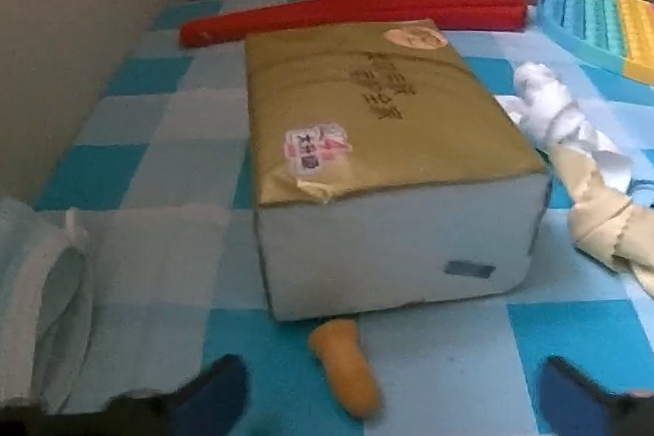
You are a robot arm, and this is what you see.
> Which side of the gold tissue pack, right or left in the camera view, faces away from the blue face mask? Return JSON.
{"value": "right"}
> Which half of the picture (right or left) would you mask so that the blue face mask disappears? Return JSON.
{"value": "left"}
> Would the orange foam earplug fit inside a box that only just holds the gold tissue pack? Return JSON.
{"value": "yes"}
> Would a sleeve tailored to the orange foam earplug be too loose on the gold tissue pack? Return JSON.
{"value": "no"}
